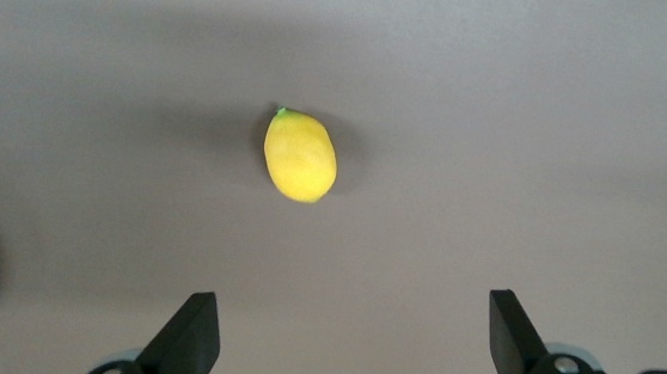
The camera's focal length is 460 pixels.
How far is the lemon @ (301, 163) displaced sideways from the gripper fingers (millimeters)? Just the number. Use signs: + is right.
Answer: -59
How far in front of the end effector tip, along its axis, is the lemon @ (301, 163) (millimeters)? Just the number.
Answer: 237
